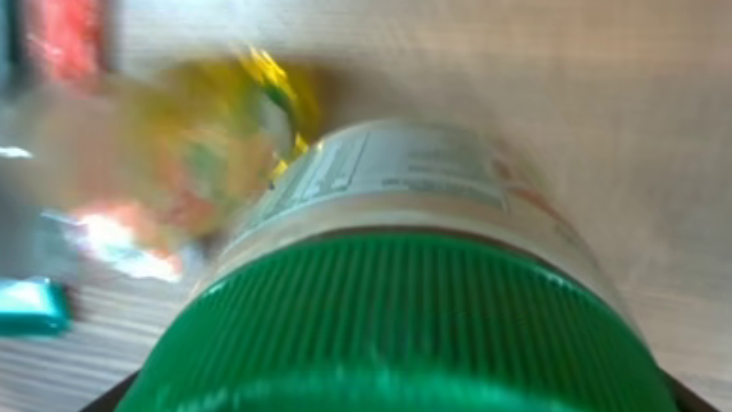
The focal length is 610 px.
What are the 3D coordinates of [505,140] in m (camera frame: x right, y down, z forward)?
(0.057, -0.027, 0.246)

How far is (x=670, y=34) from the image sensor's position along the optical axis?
0.216 metres

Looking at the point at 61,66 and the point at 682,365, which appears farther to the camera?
the point at 61,66

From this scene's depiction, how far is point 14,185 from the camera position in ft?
1.045

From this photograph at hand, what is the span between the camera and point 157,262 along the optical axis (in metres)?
0.287

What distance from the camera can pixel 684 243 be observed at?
23.6 centimetres

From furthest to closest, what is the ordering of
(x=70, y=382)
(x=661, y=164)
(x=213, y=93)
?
(x=70, y=382)
(x=661, y=164)
(x=213, y=93)

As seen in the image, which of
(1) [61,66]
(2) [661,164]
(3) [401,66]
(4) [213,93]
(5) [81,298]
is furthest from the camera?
(5) [81,298]

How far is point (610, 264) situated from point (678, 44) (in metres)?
0.091

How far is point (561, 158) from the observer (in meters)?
0.242

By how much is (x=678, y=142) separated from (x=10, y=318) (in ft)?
1.159

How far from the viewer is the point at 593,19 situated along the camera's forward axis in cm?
22.3

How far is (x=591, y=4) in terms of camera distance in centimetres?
22.2

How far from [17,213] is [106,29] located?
0.108m

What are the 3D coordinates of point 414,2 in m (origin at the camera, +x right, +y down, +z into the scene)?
(0.020, -0.083, 0.243)

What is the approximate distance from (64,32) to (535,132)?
0.223 metres

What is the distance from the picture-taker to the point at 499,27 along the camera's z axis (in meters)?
0.235

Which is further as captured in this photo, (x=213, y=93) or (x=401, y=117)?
(x=401, y=117)

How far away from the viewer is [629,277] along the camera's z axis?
24.7cm

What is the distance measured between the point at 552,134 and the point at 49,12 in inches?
9.55

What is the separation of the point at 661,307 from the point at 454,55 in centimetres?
13.4

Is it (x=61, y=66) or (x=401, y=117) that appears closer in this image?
(x=401, y=117)

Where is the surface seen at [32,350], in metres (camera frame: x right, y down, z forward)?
(-0.192, 0.083, 0.370)
